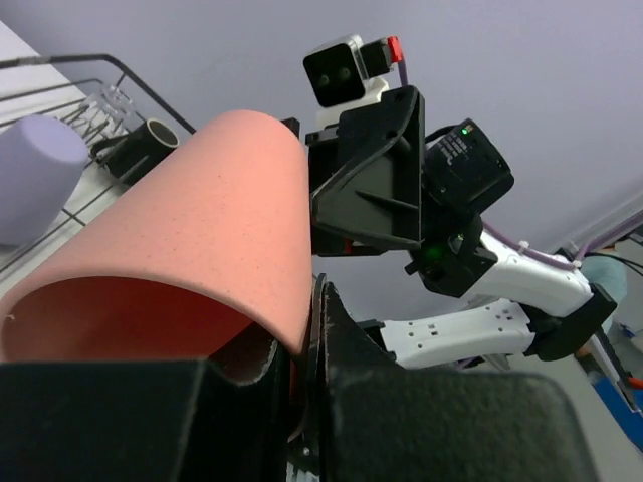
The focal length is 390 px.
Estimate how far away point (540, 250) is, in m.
0.773
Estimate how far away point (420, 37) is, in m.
0.609
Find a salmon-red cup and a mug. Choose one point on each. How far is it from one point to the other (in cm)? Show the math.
Salmon-red cup: pixel (197, 256), depth ≈ 8.7 cm
Mug: pixel (137, 153), depth ≈ 50.0 cm
Gap in the image plane ≈ 24.7 cm
Depth gap = 50.0 - 8.7 = 41.3 cm
Straight-line distance = √(gap in the image plane² + depth gap²) = √(24.7² + 41.3²) = 48.1 cm
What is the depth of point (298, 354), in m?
0.092
